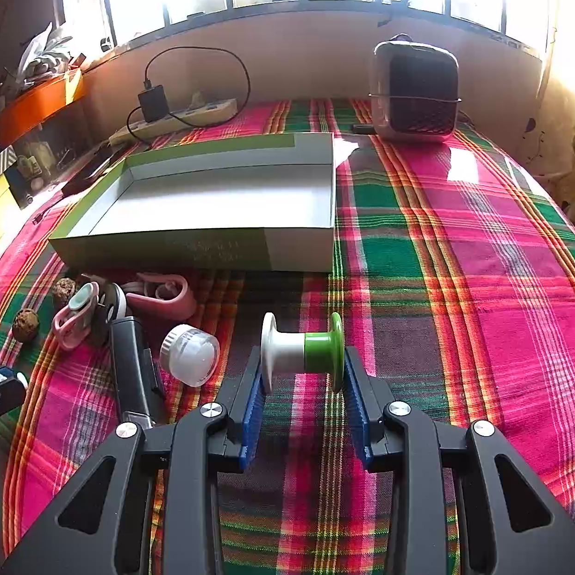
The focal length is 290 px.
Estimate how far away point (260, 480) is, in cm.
10.1
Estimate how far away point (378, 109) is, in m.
0.29
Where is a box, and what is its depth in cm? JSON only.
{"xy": [250, 202], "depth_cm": 23.0}
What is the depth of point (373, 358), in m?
0.14
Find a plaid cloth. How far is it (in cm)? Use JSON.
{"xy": [469, 296], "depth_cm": 15.7}
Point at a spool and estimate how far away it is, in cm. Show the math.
Location: (284, 352)
Opposite edges: (260, 353), (343, 352)
Span in the image = √((343 - 260)² + (353 - 352)²) = 83 px
Actual span ≈ 3.0 cm
Depth = focal length × actual span / span in the image = 290 × 3.0 / 83 = 10.5 cm
